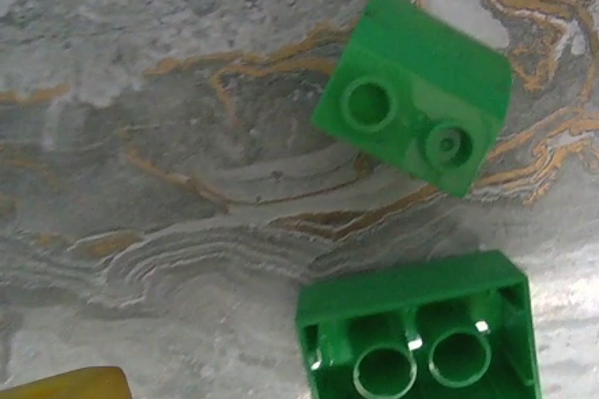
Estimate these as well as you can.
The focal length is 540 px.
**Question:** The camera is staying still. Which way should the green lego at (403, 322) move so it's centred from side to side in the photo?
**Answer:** Left.

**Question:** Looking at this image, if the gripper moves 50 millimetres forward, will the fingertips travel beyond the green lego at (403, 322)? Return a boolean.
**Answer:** True

